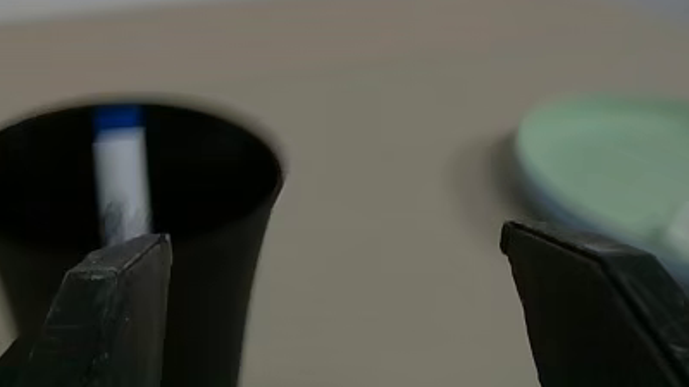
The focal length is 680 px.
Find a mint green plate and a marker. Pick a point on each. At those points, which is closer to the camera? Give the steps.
Mint green plate: pixel (658, 160), depth ≈ 43.3 cm
Marker: pixel (119, 122), depth ≈ 19.5 cm
Depths: 19.5 < 43.3
Closer to the camera: marker
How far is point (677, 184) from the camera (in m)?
0.41
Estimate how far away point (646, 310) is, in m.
0.07
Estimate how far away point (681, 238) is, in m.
0.34
